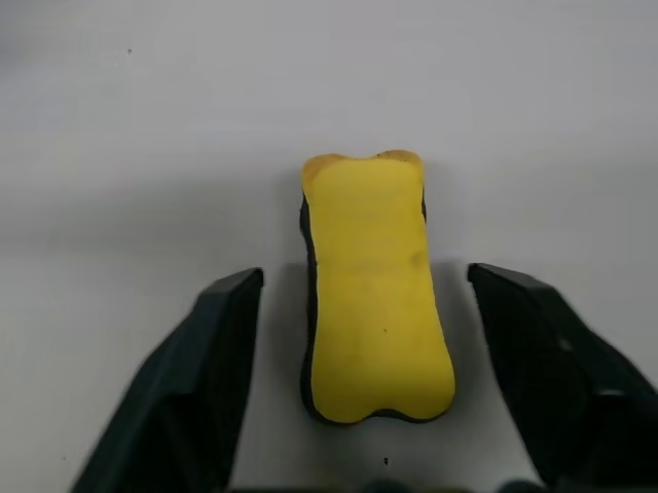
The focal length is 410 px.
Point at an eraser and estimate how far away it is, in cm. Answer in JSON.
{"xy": [372, 288], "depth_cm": 9.9}
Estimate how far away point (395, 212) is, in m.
0.107
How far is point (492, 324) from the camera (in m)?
0.092
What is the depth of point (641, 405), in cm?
6.1
